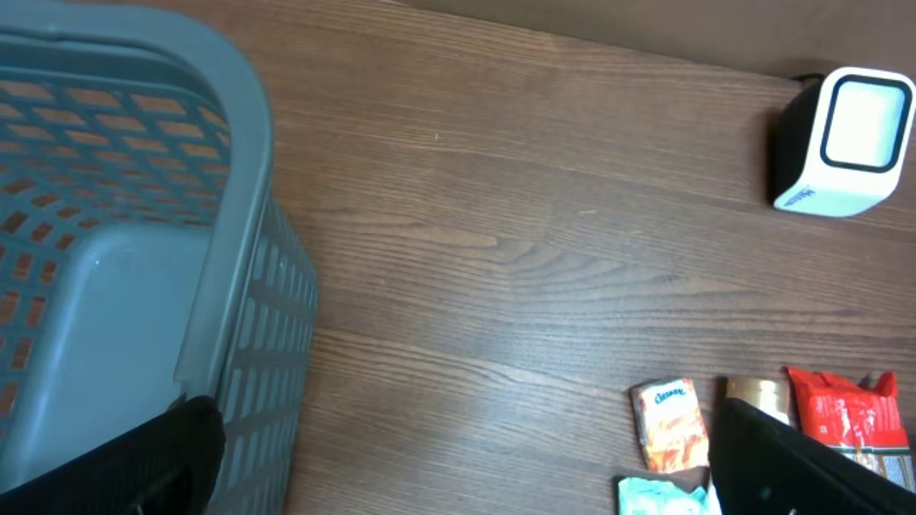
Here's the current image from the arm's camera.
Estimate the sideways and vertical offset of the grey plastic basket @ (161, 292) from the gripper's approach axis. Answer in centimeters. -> 27.5 centimeters left, 14.1 centimeters down.
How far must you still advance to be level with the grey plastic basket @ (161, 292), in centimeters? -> 29.6 centimeters.
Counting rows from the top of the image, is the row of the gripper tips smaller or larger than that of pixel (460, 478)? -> Smaller.
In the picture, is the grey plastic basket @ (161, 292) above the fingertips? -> Yes.
